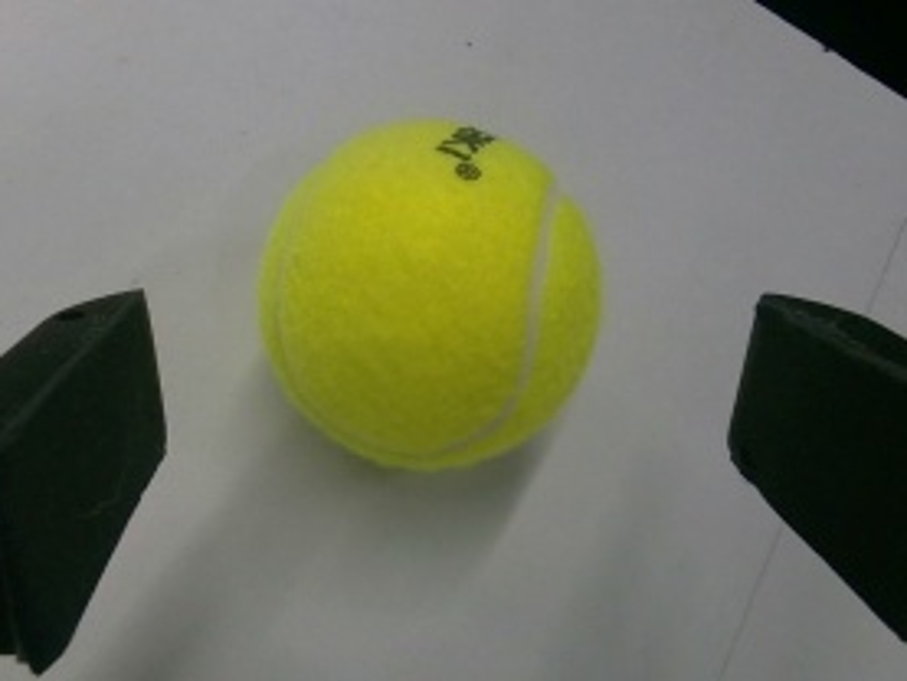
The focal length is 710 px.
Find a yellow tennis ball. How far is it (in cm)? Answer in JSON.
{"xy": [430, 293], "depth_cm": 11.2}
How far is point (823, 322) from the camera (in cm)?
8.7
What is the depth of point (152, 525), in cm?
14.4
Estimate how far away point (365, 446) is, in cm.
13.3
